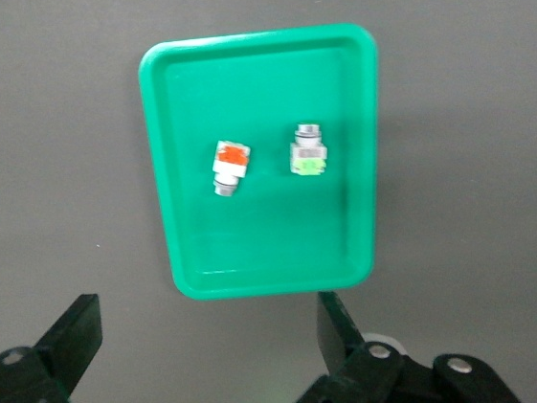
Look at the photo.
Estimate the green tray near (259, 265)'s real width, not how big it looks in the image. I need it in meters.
Maybe 0.266 m.

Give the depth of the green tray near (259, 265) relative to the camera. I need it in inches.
It's 20.3 in away.

